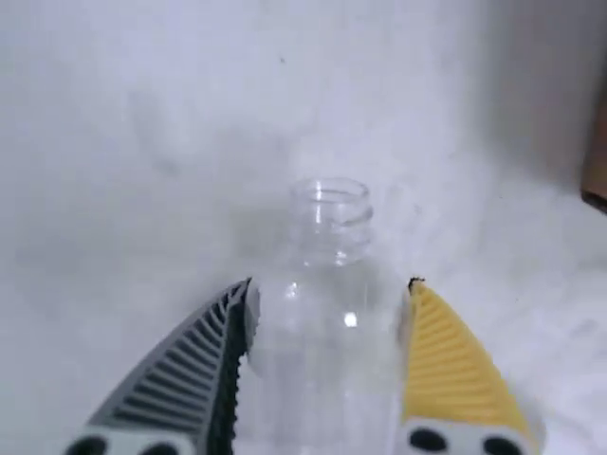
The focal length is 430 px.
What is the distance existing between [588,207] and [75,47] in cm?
14.5

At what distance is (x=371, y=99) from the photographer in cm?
11.3

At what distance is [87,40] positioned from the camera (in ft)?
0.360

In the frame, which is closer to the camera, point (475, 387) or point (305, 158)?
point (475, 387)

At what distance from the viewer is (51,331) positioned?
5.55 inches

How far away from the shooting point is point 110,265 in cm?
13.2

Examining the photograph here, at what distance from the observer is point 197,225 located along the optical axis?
127mm

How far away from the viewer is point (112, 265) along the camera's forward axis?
132 mm

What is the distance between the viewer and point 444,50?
10.8cm

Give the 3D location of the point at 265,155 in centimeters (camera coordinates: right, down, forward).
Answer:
(-1.1, -2.1, 11.9)

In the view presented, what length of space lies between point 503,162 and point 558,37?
33 mm

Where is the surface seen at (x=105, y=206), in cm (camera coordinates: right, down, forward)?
(-5.8, -0.7, 12.5)

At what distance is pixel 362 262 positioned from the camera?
12.5 centimetres

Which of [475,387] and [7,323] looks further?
[7,323]

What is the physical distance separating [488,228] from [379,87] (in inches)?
2.03

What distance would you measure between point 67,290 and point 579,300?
15.9 cm

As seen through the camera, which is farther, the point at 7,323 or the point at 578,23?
the point at 7,323

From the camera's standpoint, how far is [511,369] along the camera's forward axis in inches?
5.56

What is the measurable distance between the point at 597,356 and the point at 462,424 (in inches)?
3.57

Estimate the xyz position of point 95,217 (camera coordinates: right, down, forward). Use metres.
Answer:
(-0.061, -0.004, 0.127)

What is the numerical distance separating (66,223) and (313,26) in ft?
0.294
